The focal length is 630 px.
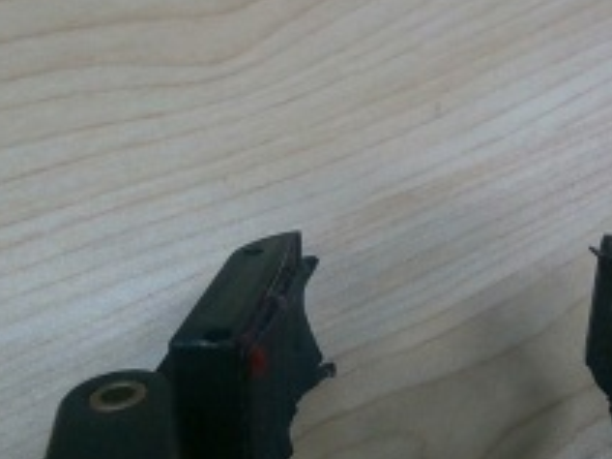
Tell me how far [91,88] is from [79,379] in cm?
6.6

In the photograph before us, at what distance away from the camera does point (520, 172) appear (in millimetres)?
133

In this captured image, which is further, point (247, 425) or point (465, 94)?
point (465, 94)

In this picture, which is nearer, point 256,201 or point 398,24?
point 256,201

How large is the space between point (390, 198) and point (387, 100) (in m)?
0.026

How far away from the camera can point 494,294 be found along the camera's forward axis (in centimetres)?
12.0

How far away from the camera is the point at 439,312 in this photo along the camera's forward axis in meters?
0.119

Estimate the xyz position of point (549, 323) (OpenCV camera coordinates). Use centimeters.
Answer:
(4.7, 1.8, 11.6)

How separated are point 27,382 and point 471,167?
3.76 inches

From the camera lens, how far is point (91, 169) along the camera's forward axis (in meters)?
0.138

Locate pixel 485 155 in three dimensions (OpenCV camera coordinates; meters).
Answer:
(0.040, -0.016, 0.135)

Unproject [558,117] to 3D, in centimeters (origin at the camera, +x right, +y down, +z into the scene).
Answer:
(5.8, -2.6, 13.9)

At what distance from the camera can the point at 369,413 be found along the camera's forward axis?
0.363 feet

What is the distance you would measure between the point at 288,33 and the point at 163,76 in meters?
0.031

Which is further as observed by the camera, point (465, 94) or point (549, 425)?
point (465, 94)

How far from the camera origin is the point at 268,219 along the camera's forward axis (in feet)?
0.428

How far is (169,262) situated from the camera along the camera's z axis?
0.417 ft

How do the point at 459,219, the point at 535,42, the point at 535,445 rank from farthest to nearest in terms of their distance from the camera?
the point at 535,42
the point at 459,219
the point at 535,445

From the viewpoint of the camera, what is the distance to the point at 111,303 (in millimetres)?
124

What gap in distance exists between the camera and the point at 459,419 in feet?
0.357

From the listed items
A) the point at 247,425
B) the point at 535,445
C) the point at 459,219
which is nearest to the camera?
the point at 247,425

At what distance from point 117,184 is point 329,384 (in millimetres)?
61
